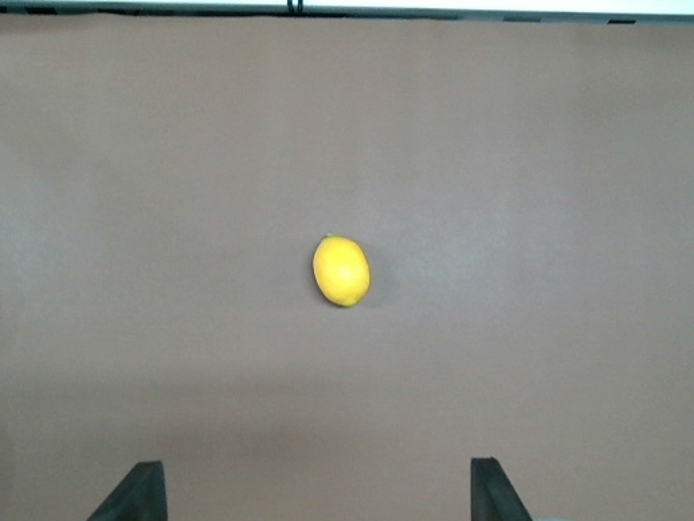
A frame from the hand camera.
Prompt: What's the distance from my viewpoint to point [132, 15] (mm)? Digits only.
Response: 689

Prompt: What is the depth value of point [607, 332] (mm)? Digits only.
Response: 647

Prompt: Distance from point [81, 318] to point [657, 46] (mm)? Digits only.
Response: 822

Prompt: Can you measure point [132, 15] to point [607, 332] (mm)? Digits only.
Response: 738

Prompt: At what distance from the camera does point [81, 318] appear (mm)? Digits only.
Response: 656

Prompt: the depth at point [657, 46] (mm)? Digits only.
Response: 677

